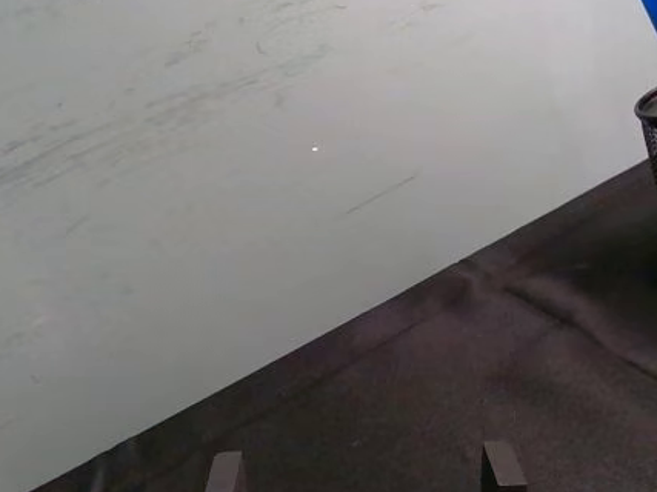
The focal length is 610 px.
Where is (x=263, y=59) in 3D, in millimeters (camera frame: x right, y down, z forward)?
(-70, -202, 652)

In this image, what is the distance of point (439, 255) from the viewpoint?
0.80 m

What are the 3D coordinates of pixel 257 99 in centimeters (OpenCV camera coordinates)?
(-7.7, -16.1, 66.3)

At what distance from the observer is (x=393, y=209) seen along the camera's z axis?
29.84 inches

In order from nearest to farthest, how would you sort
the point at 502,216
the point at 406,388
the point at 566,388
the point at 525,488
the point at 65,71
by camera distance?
the point at 525,488 < the point at 566,388 < the point at 406,388 < the point at 65,71 < the point at 502,216

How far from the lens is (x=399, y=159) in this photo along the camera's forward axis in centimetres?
73.9

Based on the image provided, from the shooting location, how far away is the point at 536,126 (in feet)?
2.59

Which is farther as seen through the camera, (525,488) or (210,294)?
(210,294)

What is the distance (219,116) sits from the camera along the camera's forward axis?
0.66 m

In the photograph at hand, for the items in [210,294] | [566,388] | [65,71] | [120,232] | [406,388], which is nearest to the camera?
[566,388]

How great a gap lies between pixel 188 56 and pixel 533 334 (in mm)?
454

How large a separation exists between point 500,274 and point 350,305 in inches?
14.84

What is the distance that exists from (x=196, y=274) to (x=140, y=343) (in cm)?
10.3

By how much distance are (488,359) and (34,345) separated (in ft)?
1.72

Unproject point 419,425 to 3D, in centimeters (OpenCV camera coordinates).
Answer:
(4.9, 9.7, 33.0)

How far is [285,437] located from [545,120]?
1.960 ft

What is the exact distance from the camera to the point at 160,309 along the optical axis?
2.306 ft

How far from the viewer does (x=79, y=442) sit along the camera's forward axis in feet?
2.37

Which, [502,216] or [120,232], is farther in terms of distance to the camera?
[502,216]

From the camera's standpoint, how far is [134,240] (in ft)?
2.19

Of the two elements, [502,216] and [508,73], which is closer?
[508,73]

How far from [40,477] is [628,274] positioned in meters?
0.68

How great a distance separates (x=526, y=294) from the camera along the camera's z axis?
1.280ft
